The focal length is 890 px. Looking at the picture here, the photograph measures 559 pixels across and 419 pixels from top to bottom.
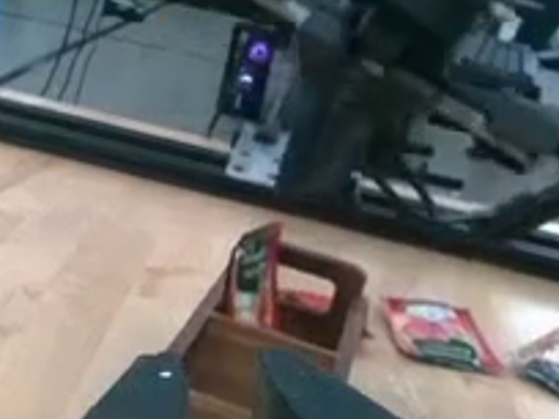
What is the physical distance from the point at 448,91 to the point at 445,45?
0.025 m

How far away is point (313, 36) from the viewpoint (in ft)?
1.395

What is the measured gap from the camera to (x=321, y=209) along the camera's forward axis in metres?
0.760

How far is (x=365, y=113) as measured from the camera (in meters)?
0.434

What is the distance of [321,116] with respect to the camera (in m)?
0.437

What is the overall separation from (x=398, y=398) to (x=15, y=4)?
405.1cm

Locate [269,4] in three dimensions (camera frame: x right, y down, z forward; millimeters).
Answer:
(-7, -104, 455)

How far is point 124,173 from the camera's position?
74.8cm

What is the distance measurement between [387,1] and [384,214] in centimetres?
38.1

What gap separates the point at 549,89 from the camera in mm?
1326

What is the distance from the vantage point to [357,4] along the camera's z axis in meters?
0.403

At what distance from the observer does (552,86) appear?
4.479 feet

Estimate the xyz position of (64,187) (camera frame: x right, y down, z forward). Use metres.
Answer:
(-0.171, -0.017, 0.685)

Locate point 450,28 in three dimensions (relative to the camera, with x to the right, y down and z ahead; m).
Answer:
(0.070, -0.077, 0.395)

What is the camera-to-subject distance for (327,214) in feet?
2.498
